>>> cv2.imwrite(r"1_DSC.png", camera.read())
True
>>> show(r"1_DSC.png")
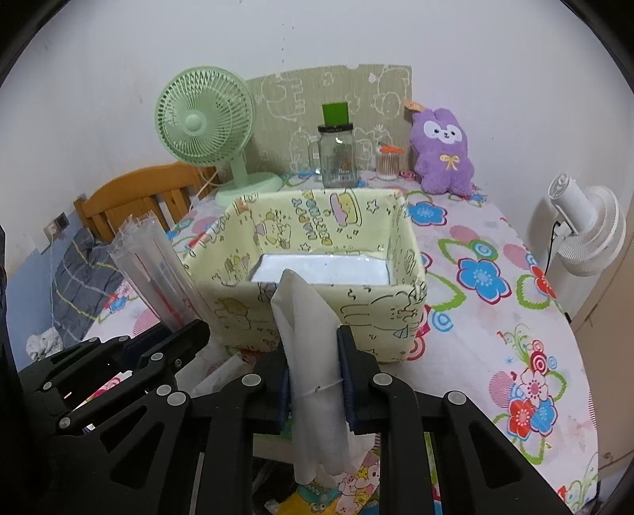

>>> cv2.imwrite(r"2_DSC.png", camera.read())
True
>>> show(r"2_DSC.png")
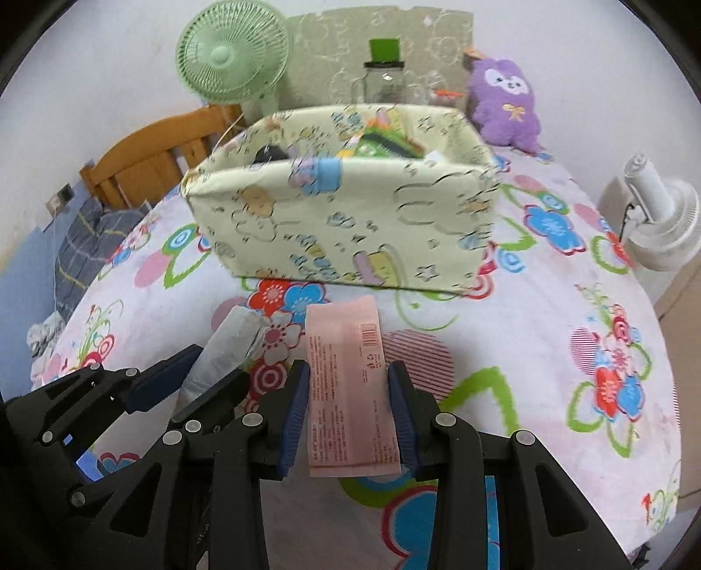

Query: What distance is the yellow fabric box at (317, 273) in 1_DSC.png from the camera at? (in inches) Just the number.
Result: 11.4
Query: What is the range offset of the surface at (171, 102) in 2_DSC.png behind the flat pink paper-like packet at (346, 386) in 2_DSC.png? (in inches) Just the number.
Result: 14.9
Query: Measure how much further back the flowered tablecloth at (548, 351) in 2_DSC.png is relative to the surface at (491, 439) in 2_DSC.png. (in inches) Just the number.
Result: 3.0
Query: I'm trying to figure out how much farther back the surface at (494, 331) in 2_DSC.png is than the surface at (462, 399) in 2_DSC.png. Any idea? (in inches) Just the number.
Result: 0.9
